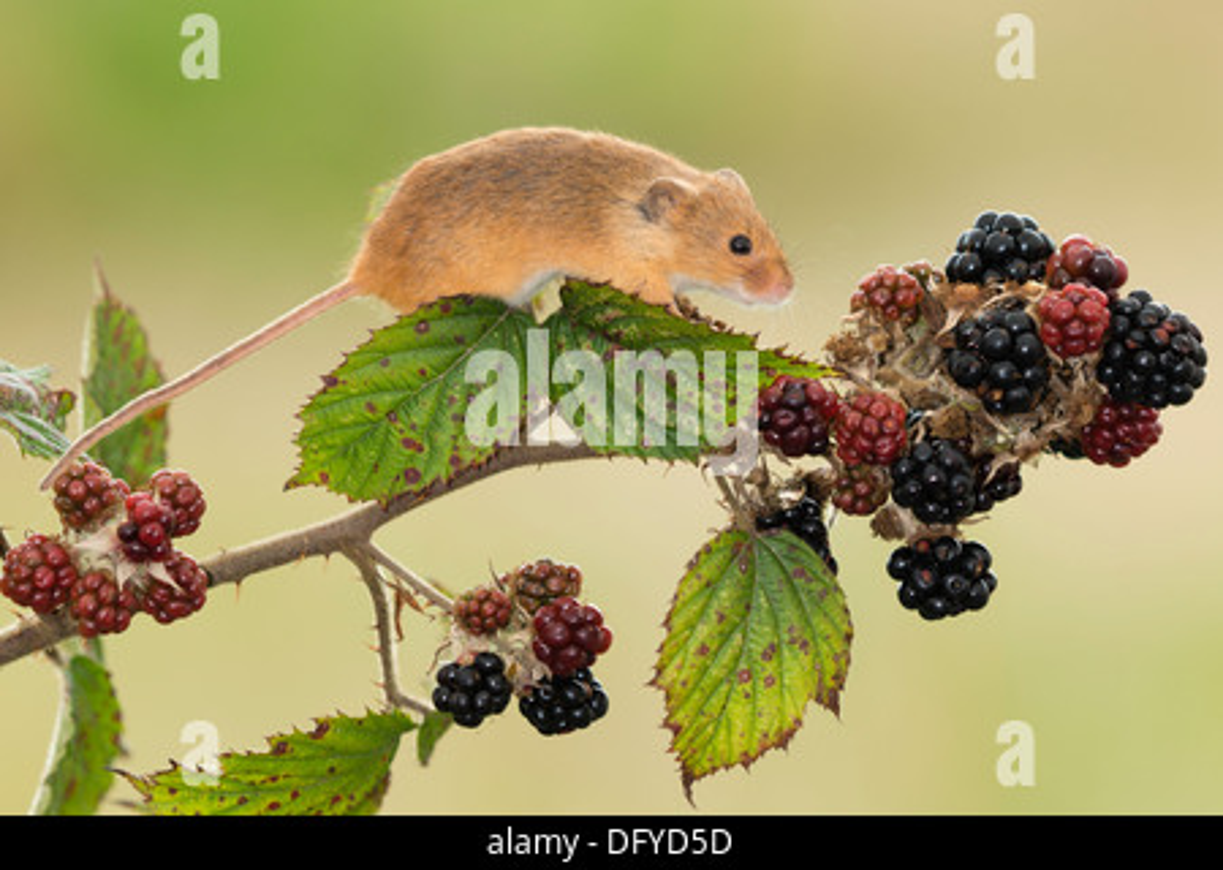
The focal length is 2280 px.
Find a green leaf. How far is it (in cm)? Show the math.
Position in the image: (289, 773)
Edges: (145, 803), (414, 727)
Apparent span = sqrt((414 - 145)**2 + (803 - 727)**2) = 280 px
Actual span ~ 3.7 cm
Distance from the camera = focal length * actual span / apparent span = 2280 * 3.7 / 280 = 30.1 cm
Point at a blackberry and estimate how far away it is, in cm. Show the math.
Position in the image: (1150, 354)
Edges: (1121, 300), (1180, 403)
Apparent span = sqrt((1180 - 1121)**2 + (403 - 300)**2) = 119 px
Actual span ~ 1.4 cm
Distance from the camera = focal length * actual span / apparent span = 2280 * 1.4 / 119 = 26.8 cm
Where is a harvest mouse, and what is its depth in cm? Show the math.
Position in the image: (534, 237)
Edges: (44, 482), (746, 188)
Apparent span = sqrt((746 - 44)**2 + (482 - 188)**2) = 761 px
Actual span ~ 11.8 cm
Distance from the camera = focal length * actual span / apparent span = 2280 * 11.8 / 761 = 35.4 cm
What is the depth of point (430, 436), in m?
0.28
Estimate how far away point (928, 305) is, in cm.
28.2
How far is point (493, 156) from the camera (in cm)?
33.7
